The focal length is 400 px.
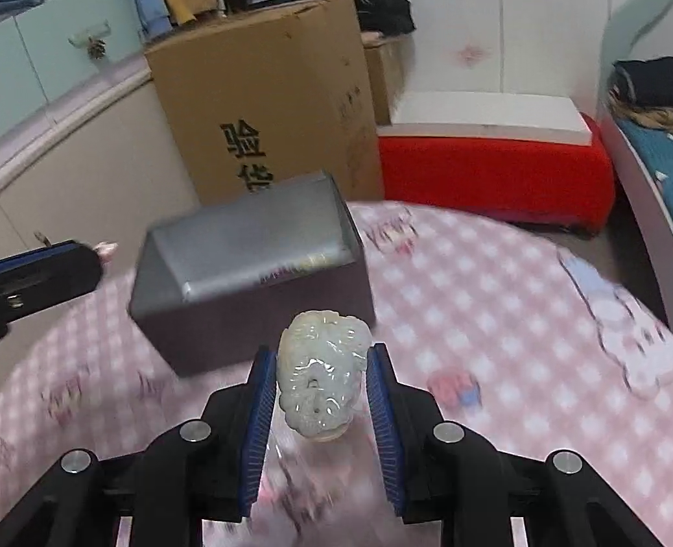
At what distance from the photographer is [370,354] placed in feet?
0.387

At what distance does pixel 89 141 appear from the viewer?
723mm

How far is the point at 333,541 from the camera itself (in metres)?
0.168

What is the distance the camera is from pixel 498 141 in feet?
3.560

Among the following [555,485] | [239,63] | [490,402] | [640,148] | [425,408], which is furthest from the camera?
[640,148]

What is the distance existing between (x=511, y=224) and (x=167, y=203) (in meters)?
1.108

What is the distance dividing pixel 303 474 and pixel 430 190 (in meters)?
1.165

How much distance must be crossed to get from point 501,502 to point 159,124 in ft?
3.510

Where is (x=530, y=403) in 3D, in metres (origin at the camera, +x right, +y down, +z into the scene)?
(0.111, 0.075, 0.201)

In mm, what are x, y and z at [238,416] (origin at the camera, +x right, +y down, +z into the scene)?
(-22, 33, 87)

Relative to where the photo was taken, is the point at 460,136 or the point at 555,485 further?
the point at 460,136

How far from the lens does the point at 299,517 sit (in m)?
0.180

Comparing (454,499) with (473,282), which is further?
(473,282)

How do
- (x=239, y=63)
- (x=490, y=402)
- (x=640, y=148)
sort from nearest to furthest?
(x=490, y=402)
(x=239, y=63)
(x=640, y=148)

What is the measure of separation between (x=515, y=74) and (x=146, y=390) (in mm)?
1464

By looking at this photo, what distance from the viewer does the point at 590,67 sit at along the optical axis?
1.074 meters

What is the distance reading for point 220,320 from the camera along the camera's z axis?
0.737ft

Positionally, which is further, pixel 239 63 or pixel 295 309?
pixel 239 63

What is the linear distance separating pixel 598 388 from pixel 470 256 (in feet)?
0.450

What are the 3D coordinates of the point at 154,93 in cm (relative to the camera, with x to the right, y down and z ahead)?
(-46.3, -45.6, 87.5)

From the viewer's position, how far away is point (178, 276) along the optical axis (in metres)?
0.298

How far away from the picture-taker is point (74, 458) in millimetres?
64

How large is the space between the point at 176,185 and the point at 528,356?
3.325 feet
